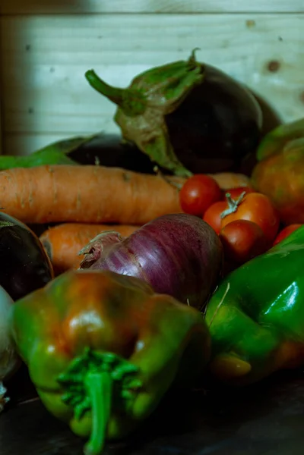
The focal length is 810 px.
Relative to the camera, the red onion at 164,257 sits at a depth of 523 millimetres.
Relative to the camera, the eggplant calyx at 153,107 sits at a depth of 691 millimetres.
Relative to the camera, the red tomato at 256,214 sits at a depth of 629 millimetres.
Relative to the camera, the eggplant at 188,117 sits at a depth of 694 millimetres.
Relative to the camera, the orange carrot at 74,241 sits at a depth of 684 millimetres.
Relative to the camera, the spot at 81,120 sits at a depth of 776 millimetres.
